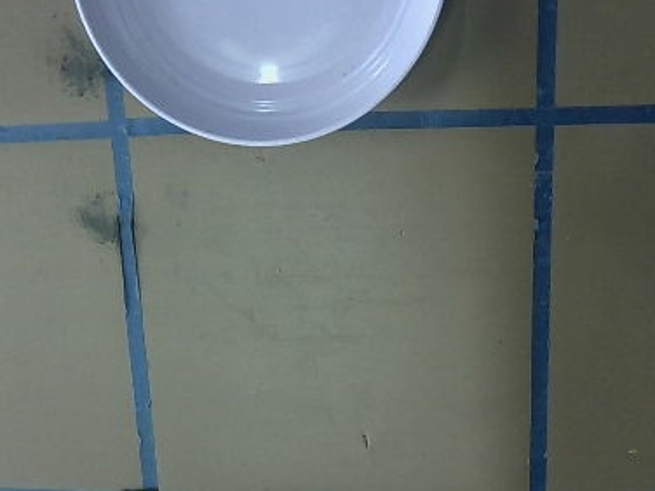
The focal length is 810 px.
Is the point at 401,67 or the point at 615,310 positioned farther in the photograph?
the point at 615,310

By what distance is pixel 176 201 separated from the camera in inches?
18.40

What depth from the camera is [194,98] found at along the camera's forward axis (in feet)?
1.428

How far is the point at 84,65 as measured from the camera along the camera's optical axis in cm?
45.4

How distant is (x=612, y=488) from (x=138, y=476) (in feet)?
0.950

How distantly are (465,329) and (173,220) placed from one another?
0.181m

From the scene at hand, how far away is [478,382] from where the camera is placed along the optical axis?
472 millimetres

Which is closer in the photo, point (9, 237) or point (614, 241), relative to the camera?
point (614, 241)

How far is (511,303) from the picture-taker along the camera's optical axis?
45.8 cm

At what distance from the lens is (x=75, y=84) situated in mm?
457

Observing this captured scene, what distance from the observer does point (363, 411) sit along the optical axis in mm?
486

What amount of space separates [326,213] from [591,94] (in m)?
0.158

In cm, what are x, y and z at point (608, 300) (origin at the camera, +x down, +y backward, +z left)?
(3.1, -45.0, -15.8)

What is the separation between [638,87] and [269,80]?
0.197 m

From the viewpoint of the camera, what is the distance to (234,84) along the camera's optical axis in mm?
439

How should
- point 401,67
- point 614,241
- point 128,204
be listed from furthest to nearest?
1. point 128,204
2. point 614,241
3. point 401,67

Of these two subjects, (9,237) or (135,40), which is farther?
(9,237)

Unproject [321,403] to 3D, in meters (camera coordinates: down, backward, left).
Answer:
(0.094, -0.489, 0.004)

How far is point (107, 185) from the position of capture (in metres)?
0.471

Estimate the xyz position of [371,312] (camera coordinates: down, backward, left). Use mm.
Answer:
(39, -470, -26)

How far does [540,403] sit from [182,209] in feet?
0.777

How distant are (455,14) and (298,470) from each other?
11.26 inches

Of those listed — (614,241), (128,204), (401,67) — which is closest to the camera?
(401,67)
